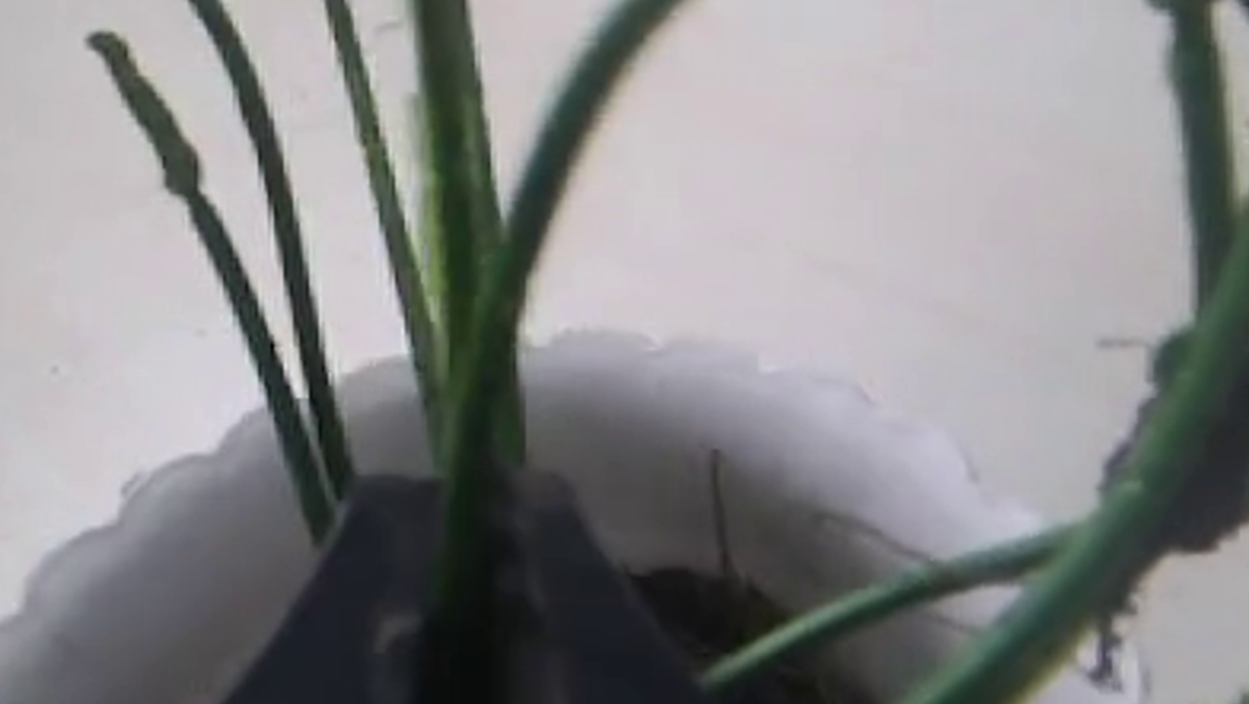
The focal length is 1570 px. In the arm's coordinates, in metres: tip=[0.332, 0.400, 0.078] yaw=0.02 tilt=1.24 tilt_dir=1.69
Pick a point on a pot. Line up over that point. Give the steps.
Pot: at (58, 680)
Going straight down, the gripper lands: below the picture
Gap right in the picture: about -0.052 m
Gap up in the picture: about 0.019 m
Picture right, in the arm's axes = (cos(yaw), sin(yaw)) = (cos(0.02), sin(0.02)) = (1.000, 0.020)
Picture up, in the arm's axes = (-sin(yaw), cos(yaw)) = (-0.020, 1.000)
Move = gap right * picture right + gap up * picture up = -0.052 * (1.000, 0.020) + 0.019 * (-0.020, 1.000) = (-0.052, 0.018) m
Target = tip + move = (0.332, 0.400) + (-0.052, 0.018) = (0.280, 0.418) m
Length of the move = sqrt((-0.052)^2 + 0.018^2) = 0.055 m
Lined up before moving (within 0.02 m)? 0.055 >= 0.02, so no
